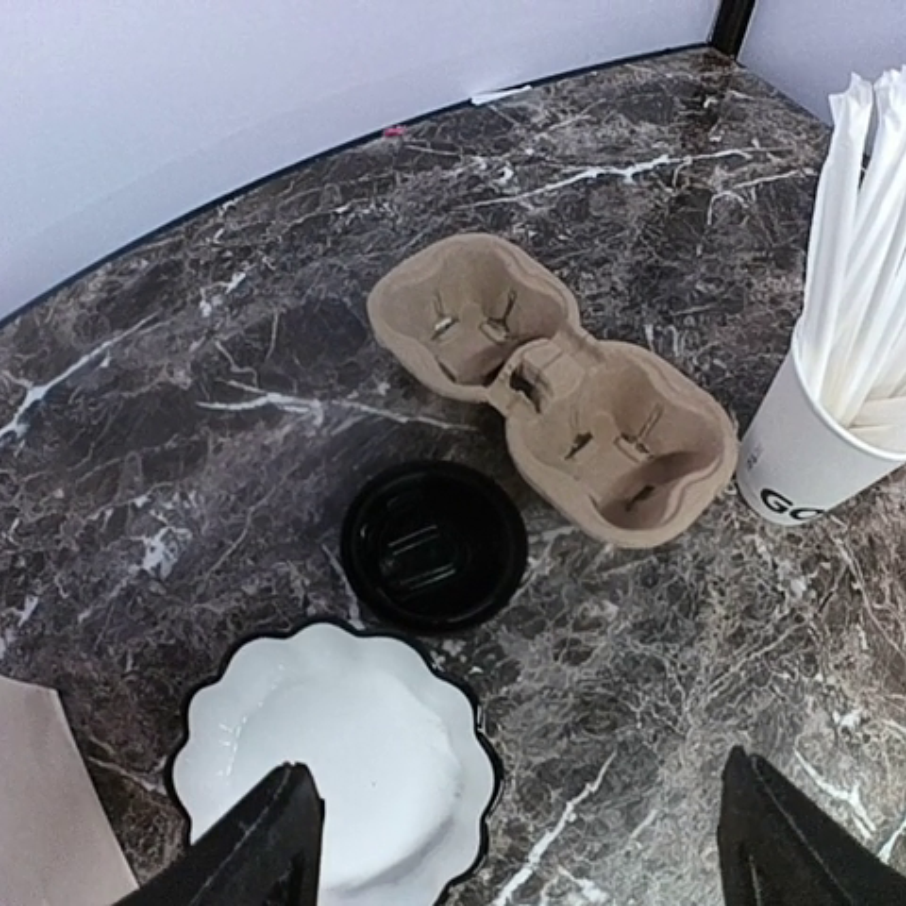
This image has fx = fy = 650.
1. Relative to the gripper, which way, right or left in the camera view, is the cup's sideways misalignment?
Right
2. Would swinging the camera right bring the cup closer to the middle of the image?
Yes
